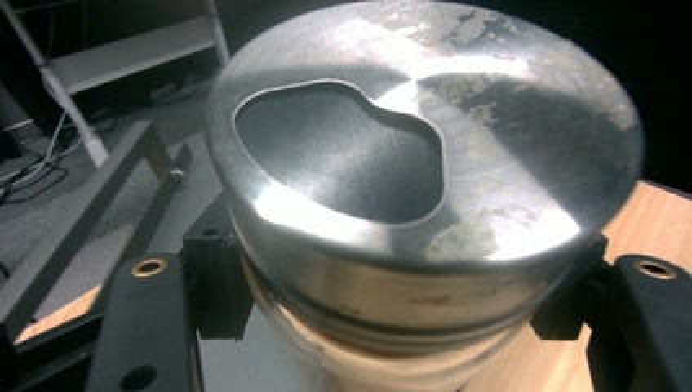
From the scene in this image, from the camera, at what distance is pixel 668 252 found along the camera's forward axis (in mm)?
312

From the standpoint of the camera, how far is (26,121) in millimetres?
2026

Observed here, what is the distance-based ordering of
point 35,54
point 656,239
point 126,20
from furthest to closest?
1. point 126,20
2. point 35,54
3. point 656,239

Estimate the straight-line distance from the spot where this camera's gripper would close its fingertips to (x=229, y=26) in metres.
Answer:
2.52

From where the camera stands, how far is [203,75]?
8.348 ft

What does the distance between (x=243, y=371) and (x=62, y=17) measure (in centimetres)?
242.1

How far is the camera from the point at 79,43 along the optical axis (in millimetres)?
1974

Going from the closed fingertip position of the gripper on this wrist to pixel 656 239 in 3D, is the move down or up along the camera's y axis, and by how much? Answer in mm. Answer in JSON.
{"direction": "down", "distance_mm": 34}

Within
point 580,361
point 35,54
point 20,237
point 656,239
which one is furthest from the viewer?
point 35,54

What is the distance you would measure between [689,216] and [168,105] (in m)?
2.48

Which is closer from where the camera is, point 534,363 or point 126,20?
point 534,363

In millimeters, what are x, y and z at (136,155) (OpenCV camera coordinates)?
(-128, -24, 217)

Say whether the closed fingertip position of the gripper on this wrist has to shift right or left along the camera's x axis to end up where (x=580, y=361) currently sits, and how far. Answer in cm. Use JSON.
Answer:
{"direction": "right", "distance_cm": 16.0}

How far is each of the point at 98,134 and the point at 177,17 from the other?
882mm

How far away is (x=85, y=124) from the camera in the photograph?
6.572ft

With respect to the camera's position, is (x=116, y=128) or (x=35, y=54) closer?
(x=35, y=54)

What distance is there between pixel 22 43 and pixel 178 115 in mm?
782

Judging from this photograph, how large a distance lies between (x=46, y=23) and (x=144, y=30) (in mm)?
472

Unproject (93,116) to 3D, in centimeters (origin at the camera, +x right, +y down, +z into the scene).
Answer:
(-156.1, -49.0, 218.5)

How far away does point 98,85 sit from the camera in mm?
2143

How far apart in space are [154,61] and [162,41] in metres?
0.13

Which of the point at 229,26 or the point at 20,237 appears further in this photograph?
the point at 229,26

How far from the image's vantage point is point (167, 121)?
2094 millimetres

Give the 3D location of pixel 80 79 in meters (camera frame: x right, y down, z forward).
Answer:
(-1.471, -0.649, 1.955)

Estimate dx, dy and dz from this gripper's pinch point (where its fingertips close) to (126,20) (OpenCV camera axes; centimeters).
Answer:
(-129.9, -104.2, 195.9)

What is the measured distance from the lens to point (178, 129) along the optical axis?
2011 mm

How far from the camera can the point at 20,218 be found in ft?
5.32
